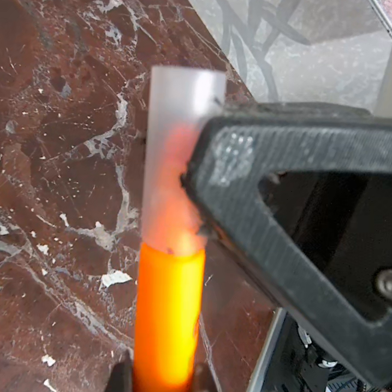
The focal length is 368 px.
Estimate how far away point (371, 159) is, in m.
0.082
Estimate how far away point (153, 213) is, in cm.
7.6
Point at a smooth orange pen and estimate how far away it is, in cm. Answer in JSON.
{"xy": [166, 349], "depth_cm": 7.7}
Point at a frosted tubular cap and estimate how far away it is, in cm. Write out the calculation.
Position in the image: (180, 167)
Opposite edges: (169, 254), (189, 67)
Apparent span = √((189 − 169)² + (254 − 67)²) = 188 px
True span ≈ 3.5 cm
Distance from the camera = focal length × true span / apparent span = 368 × 3.5 / 188 = 6.9 cm
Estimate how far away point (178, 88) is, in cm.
7.0
